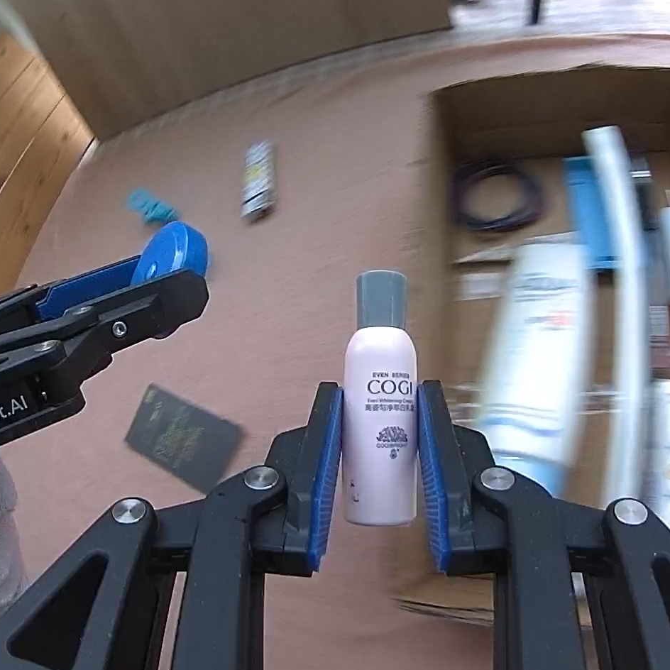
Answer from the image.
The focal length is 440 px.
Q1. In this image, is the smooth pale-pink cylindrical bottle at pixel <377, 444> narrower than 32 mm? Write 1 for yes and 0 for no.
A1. 1

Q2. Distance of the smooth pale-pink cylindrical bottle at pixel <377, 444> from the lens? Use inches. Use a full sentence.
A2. The camera sees the smooth pale-pink cylindrical bottle at pixel <377, 444> at a depth of 4.2 in.

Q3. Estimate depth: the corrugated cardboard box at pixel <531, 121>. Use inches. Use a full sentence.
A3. The depth of the corrugated cardboard box at pixel <531, 121> is 9.6 in.

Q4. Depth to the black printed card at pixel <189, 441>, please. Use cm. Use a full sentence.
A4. The camera sees the black printed card at pixel <189, 441> at a depth of 25.1 cm.

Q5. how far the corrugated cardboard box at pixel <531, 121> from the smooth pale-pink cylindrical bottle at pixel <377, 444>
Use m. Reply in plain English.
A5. Straight-line distance, the corrugated cardboard box at pixel <531, 121> to the smooth pale-pink cylindrical bottle at pixel <377, 444>: 0.217 m.

